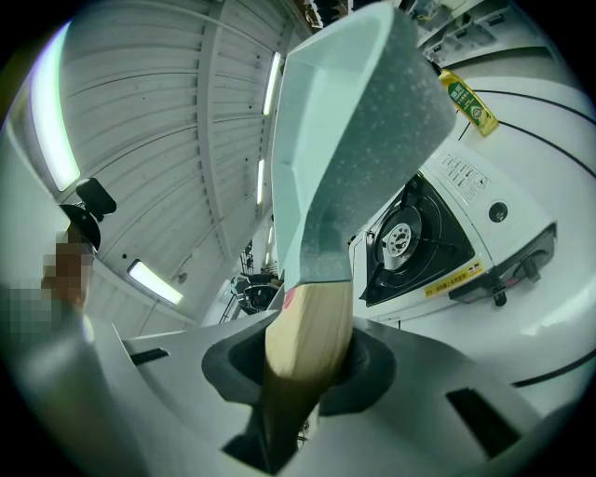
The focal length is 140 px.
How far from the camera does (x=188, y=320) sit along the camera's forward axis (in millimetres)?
2458

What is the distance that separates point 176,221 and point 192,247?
29.59 inches

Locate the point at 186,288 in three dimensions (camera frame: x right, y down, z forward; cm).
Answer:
(-248.6, 107.3, 250.4)

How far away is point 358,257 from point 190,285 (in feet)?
11.59

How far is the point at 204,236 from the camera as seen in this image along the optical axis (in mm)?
2682

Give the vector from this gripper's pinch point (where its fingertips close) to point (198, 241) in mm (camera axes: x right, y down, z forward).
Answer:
(-2106, 1, 2461)

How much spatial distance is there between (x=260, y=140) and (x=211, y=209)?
2286mm

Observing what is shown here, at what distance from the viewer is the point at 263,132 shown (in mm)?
3165

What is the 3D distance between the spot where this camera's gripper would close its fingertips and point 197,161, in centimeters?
265.6

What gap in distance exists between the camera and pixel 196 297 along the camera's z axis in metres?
2.98

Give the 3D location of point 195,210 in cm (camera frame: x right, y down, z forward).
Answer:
(-189.2, -52.2, 216.7)

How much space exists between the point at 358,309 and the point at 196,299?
13.336 ft

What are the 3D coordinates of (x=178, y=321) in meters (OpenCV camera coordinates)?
(-2.673, 1.808, 2.245)

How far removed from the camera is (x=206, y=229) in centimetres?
270.1

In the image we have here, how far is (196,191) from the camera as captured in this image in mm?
2020

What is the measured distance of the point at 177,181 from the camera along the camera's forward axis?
1571 mm

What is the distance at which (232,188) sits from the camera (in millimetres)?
3067

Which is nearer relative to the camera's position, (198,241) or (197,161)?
(197,161)

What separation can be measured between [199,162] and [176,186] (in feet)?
1.82

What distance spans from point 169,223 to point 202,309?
2560mm

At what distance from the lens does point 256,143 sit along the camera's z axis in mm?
3174
